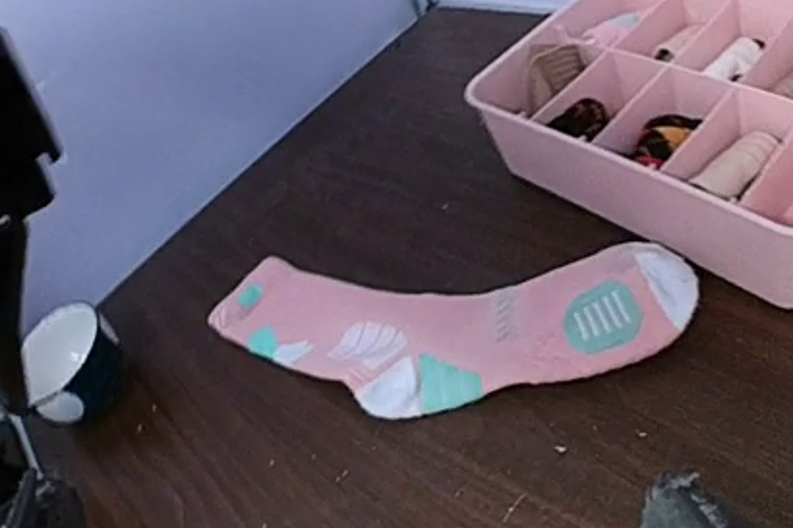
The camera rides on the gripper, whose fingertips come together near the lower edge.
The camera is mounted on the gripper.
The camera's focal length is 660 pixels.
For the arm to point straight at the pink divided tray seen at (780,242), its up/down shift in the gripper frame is 6.5 cm down.
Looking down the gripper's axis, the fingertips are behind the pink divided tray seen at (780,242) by 19.3 cm.
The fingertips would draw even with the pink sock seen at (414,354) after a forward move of 28.0 cm.
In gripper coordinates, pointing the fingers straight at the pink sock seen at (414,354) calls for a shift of 4.1 cm right and 19.6 cm down.
